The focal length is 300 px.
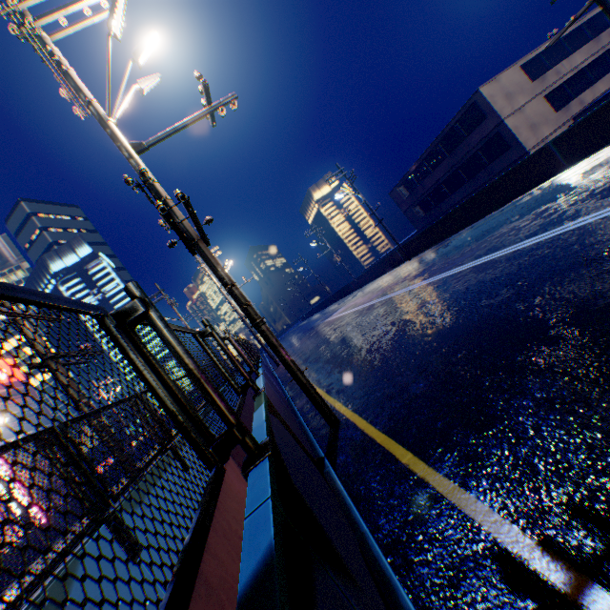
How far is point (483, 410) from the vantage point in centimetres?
307

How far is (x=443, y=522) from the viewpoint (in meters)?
2.28

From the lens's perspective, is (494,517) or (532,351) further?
(532,351)

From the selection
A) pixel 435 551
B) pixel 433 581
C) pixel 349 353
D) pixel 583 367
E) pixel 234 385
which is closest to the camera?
pixel 433 581

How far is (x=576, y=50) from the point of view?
2625 centimetres

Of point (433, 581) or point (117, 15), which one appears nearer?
point (433, 581)

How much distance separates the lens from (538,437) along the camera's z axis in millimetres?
2375

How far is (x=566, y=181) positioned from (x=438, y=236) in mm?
10483

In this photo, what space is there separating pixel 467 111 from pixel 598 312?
95.2ft

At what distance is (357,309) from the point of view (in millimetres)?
18875

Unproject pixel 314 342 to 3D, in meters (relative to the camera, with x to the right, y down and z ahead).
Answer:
(0.56, 2.34, 18.97)

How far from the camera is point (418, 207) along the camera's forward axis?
3662 cm

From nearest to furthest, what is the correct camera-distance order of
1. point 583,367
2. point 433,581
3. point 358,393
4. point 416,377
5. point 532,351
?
point 433,581 < point 583,367 < point 532,351 < point 416,377 < point 358,393

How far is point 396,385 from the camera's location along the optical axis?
16.5 feet

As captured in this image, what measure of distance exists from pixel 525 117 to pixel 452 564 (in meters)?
30.8

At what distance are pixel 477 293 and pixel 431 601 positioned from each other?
5.69 m

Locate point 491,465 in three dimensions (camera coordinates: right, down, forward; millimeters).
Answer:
(1489, 1283, 2438)

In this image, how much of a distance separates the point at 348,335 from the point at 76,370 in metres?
91.5

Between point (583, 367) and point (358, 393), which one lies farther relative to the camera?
point (358, 393)

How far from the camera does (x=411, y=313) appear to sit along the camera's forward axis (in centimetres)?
872

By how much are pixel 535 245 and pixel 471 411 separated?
5.25m

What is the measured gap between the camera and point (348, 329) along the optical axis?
14172mm

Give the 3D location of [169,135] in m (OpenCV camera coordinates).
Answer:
(-2.49, -3.10, 5.59)
